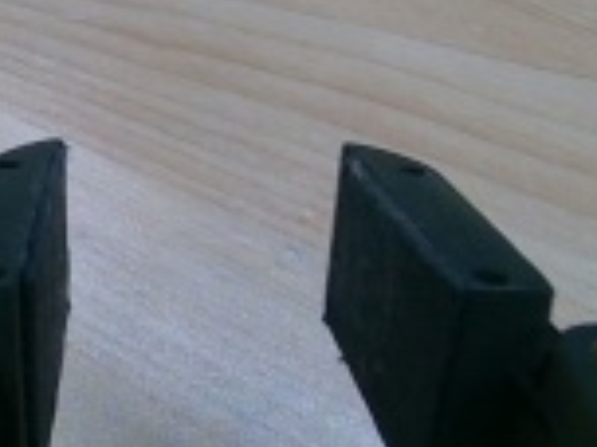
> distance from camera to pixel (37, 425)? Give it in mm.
~77 mm
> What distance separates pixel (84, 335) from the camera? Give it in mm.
~141 mm
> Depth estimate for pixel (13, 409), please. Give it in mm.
~74 mm
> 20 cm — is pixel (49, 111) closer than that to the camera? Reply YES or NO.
YES
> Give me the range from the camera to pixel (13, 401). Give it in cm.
~7.3 cm
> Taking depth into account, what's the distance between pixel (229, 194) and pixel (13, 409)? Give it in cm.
~9.2 cm
